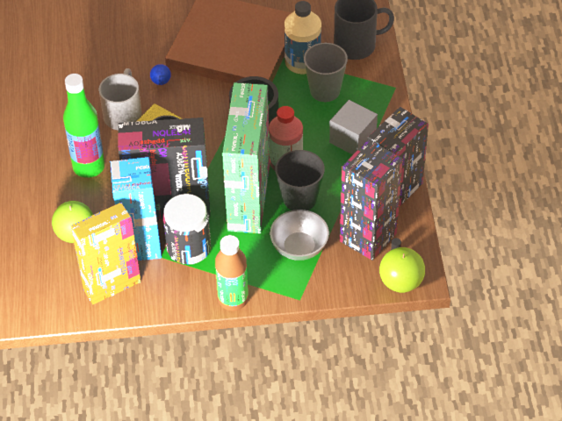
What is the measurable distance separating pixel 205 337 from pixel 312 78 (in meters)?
0.845

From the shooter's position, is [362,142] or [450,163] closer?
[362,142]

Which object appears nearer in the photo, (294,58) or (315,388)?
(294,58)

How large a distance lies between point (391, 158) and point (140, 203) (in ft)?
1.399

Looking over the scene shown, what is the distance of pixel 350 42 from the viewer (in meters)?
2.913

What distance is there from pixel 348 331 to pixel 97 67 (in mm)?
906

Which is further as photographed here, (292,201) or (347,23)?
(347,23)

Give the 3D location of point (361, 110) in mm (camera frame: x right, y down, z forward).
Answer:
(148, -183, 2785)

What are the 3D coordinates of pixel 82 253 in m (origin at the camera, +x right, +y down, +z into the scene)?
(-0.325, 0.071, 2.486)

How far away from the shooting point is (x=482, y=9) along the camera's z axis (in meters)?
4.076

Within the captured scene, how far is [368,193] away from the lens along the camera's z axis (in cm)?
251.9

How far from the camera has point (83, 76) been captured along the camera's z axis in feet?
9.617

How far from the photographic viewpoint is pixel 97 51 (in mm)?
2973

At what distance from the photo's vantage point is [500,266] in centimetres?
355.6

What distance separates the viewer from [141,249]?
2635 millimetres

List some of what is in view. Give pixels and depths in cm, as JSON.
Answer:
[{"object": "box", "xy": [370, 199], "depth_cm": 252.8}]

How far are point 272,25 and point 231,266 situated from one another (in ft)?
2.157

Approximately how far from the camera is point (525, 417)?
3.307 meters
